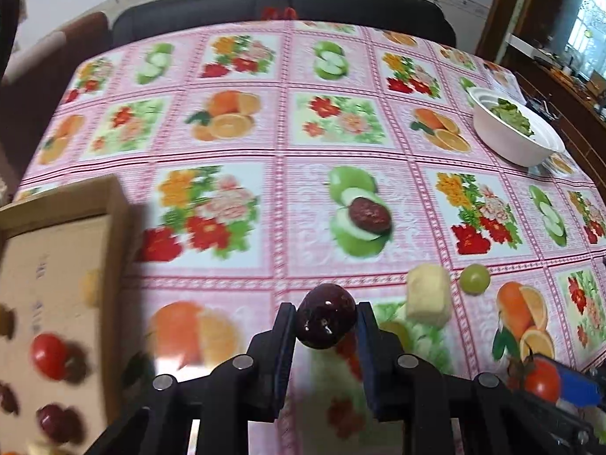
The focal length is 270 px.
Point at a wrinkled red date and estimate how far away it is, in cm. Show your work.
Location: (370, 215)
Opposite edges: (348, 205), (391, 227)
Apparent span = sqrt((391 - 348)^2 + (227 - 205)^2) = 48 px
Actual span: about 3.5 cm
Depth = focal length * actual span / apparent span = 270 * 3.5 / 48 = 19.7 cm
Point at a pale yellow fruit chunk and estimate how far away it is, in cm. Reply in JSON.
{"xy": [428, 294], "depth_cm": 14.6}
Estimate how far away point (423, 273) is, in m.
0.15
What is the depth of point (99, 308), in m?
0.11
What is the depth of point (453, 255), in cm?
19.5
